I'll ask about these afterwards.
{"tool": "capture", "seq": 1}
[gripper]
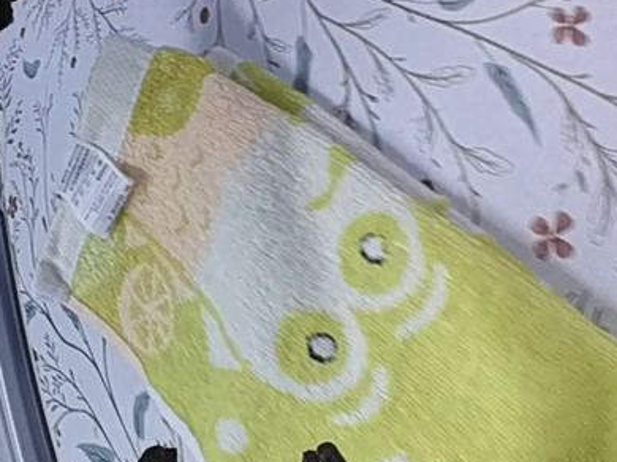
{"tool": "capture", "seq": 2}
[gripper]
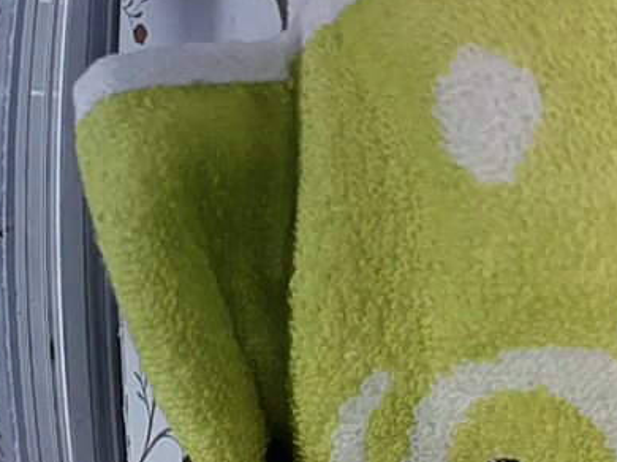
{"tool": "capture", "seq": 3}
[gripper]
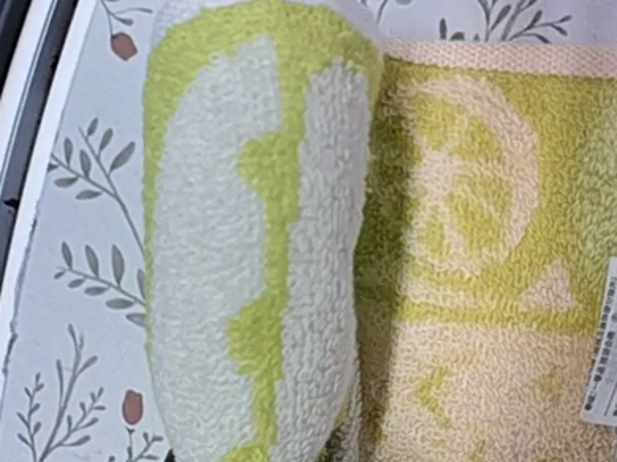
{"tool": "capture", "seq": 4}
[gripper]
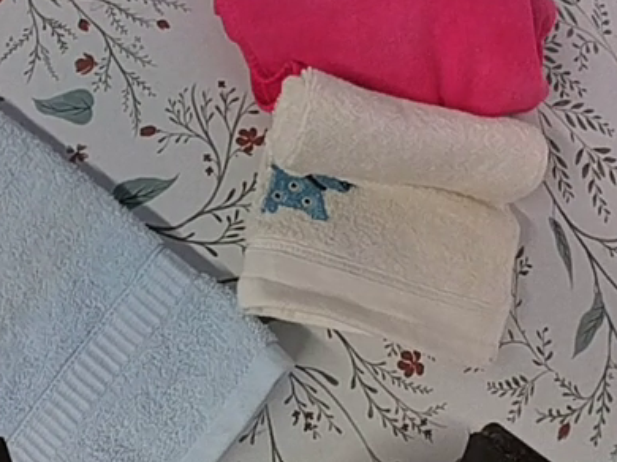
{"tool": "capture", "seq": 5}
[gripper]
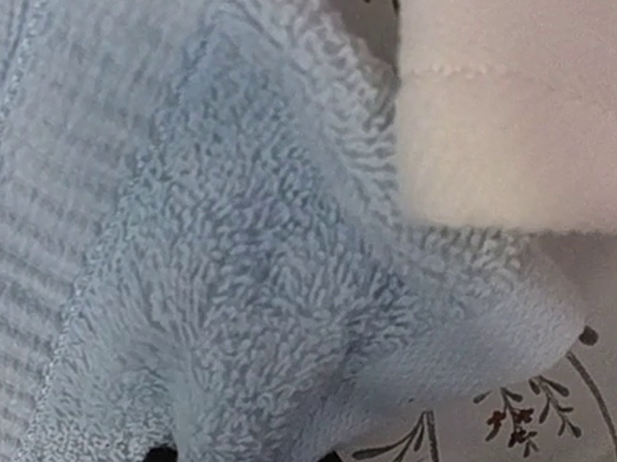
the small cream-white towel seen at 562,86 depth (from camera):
1.8 inches
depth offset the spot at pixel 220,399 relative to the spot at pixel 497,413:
-0.9 inches
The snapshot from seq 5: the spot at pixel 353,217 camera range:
2.7 inches
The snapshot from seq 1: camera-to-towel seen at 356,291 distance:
6.4 inches
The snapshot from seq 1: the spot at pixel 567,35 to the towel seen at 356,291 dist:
4.0 inches
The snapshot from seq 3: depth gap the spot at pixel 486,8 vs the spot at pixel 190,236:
1.6 inches
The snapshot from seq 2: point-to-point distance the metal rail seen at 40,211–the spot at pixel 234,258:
6.0 inches
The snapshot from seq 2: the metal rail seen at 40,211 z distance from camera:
7.8 inches
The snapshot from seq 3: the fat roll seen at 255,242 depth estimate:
2.8 inches
